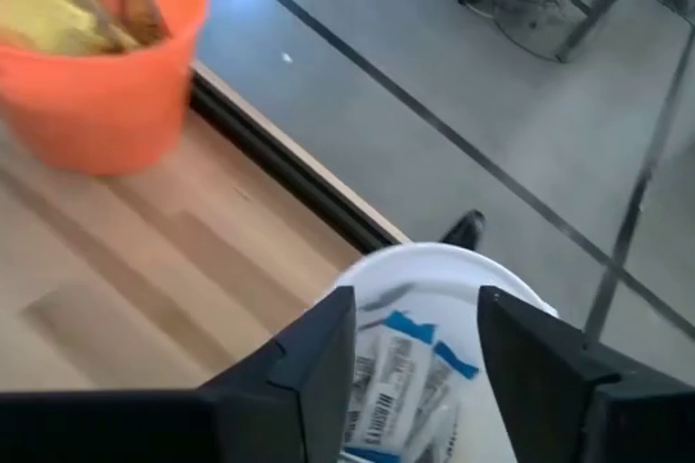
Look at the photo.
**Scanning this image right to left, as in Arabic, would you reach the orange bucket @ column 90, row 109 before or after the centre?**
after

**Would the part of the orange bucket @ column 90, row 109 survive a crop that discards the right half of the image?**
yes

